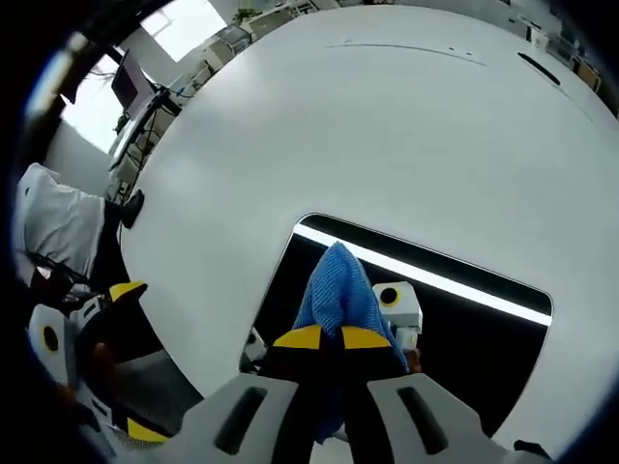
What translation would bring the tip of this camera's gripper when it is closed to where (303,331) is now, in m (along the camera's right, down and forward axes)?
(-0.020, -0.008, -0.036)

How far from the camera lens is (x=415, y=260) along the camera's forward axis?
0.415ft

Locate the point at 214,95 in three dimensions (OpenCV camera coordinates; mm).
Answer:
(-261, -343, 364)

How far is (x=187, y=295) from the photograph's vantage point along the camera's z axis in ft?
0.618

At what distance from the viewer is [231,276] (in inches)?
6.85

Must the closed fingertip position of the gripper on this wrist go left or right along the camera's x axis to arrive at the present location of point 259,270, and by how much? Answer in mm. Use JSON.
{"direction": "left", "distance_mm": 63}

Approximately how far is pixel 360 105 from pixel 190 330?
12.30 inches

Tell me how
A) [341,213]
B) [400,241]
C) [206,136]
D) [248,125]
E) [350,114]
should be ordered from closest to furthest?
1. [400,241]
2. [341,213]
3. [350,114]
4. [248,125]
5. [206,136]

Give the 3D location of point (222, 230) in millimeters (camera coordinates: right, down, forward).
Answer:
(-101, -4, 194)

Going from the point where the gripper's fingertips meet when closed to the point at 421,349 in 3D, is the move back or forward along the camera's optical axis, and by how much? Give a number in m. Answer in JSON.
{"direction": "back", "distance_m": 0.021}

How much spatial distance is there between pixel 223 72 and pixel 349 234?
26.10 inches

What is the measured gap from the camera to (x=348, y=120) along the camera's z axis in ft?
0.611

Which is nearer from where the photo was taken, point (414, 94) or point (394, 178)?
point (394, 178)

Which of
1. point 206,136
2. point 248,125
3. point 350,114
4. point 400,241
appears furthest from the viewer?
point 206,136

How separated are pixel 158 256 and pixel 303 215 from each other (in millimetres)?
242

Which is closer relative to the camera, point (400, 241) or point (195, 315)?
point (400, 241)

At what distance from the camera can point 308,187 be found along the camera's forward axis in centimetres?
17.5

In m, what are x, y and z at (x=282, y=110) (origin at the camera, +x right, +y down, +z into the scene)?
(-0.048, -0.161, 0.227)

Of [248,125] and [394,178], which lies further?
[248,125]

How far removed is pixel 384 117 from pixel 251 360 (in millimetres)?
258

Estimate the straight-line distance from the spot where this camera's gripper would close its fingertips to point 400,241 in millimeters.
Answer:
68

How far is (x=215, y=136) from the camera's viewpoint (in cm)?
26.6

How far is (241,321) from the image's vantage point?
0.157 metres

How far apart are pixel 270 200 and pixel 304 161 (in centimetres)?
4.9

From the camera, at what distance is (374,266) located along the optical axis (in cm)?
13.4

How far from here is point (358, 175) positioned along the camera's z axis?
6.41 inches

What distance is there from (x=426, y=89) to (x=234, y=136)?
0.258 metres
